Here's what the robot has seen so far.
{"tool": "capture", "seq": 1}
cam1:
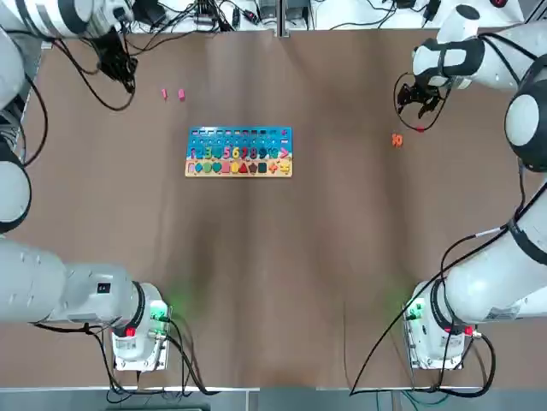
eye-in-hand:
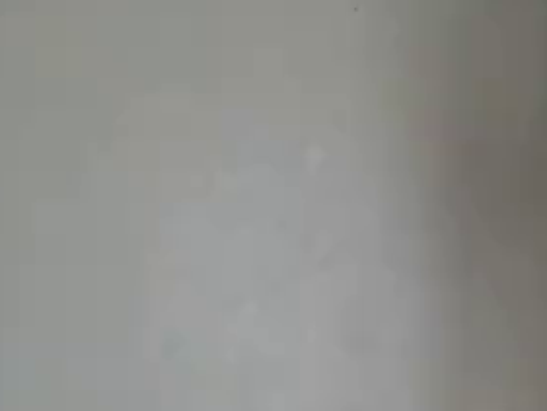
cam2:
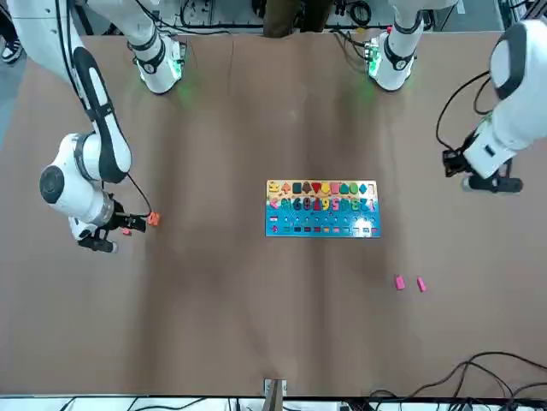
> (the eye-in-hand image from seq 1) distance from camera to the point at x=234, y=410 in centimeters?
The point at x=234, y=410 has a depth from the camera of 43.9 centimetres.
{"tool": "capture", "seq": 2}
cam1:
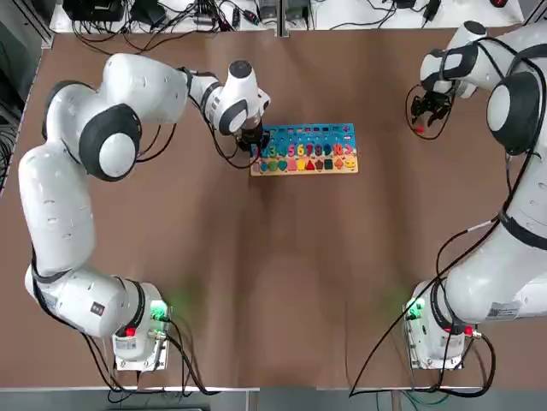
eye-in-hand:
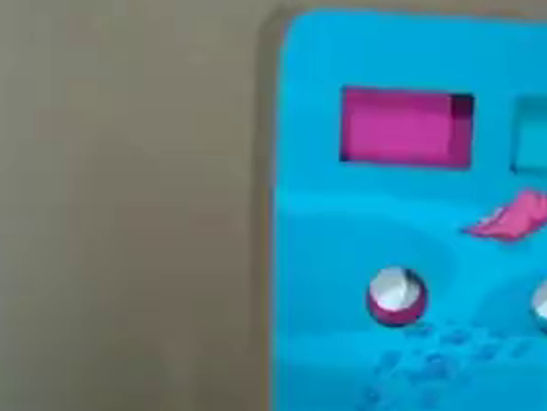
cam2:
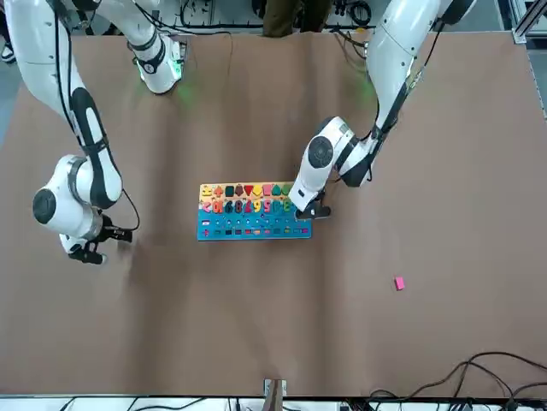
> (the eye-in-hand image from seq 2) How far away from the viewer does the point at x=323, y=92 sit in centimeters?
The estimated depth of the point at x=323, y=92 from the camera is 14.4 centimetres.
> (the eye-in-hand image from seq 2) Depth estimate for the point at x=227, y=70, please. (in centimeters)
From where the picture was taken, the point at x=227, y=70 is about 15.3 centimetres away.
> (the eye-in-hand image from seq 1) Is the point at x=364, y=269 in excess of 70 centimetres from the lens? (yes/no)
no
